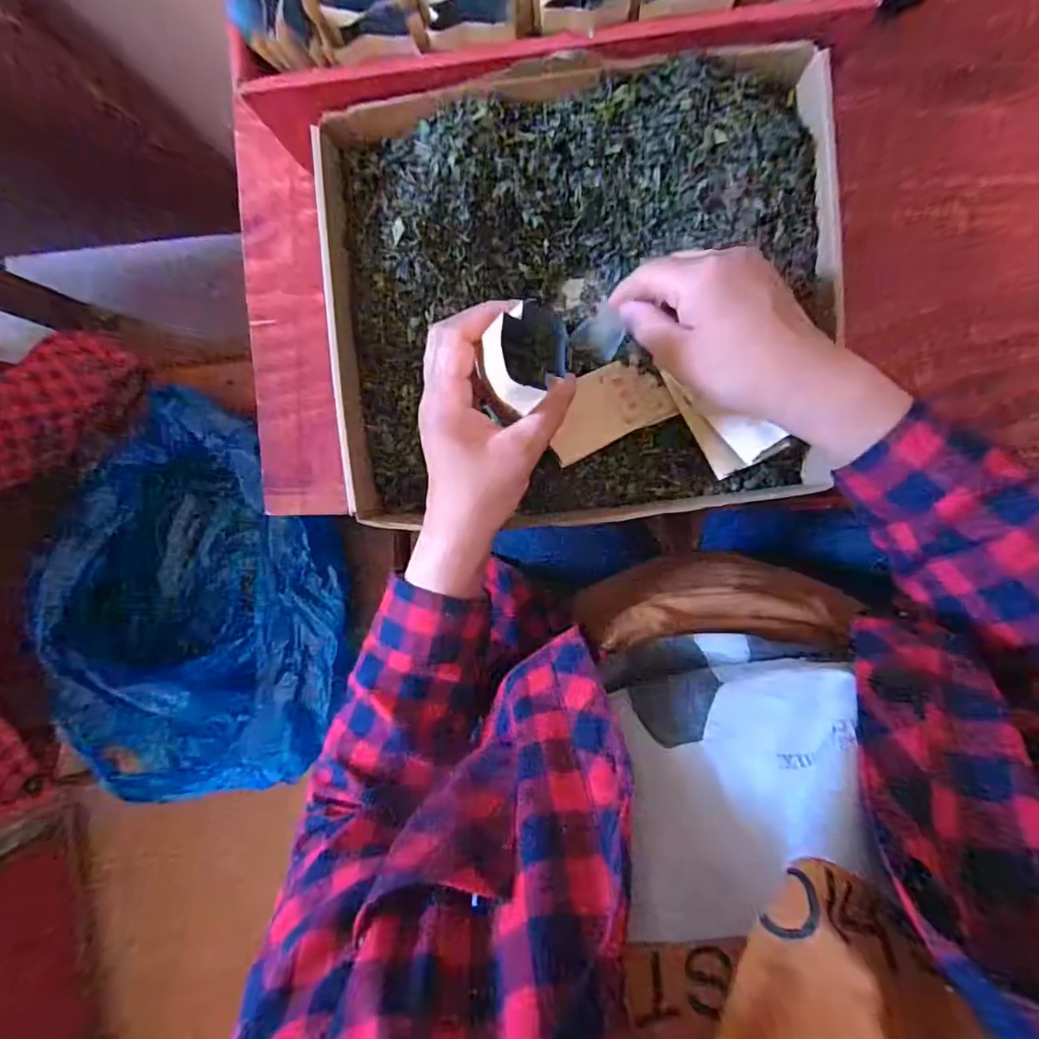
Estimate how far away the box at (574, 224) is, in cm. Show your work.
Opposite edges: (324, 287), (841, 287)
Real size ≈ 36.3 cm
Size in the image = 841 - 324 = 517 px
Focal length ≈ 540 px
Depth = focal length × real size / size in the image = 540 × 36.3 / 517 = 37.9 cm
